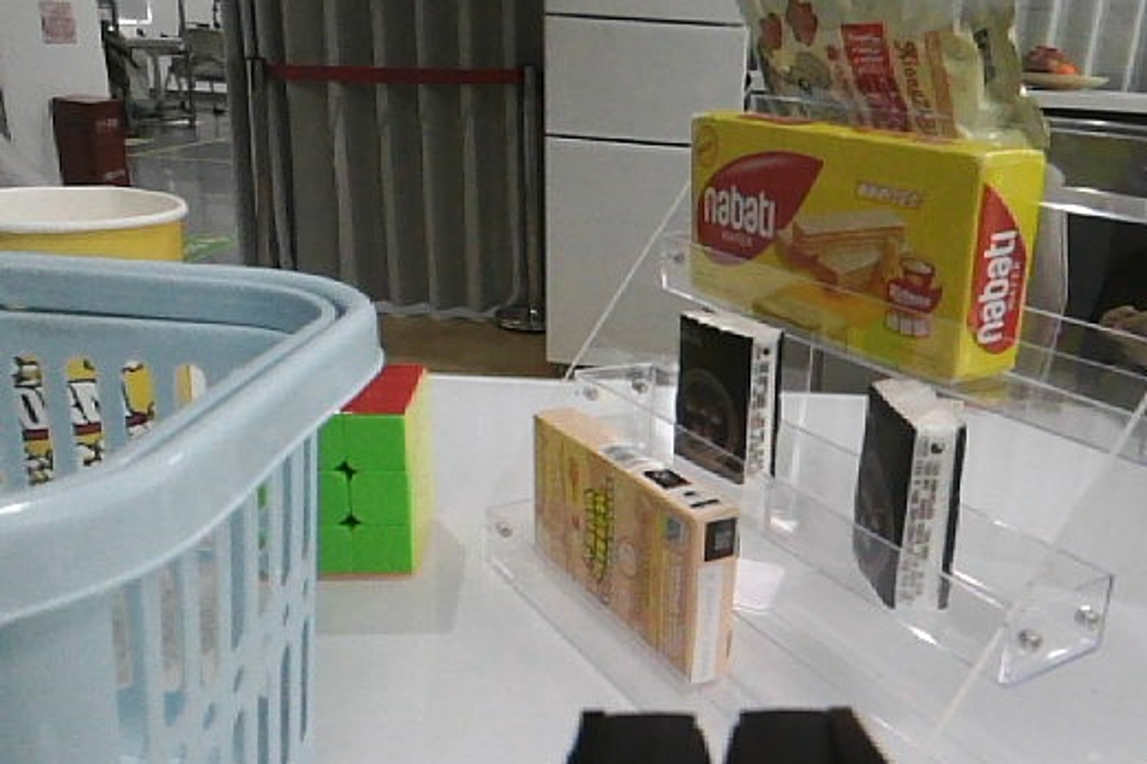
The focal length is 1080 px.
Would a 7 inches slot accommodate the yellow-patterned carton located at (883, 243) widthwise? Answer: yes
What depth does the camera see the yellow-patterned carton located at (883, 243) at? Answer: It's about 45.7 centimetres away.
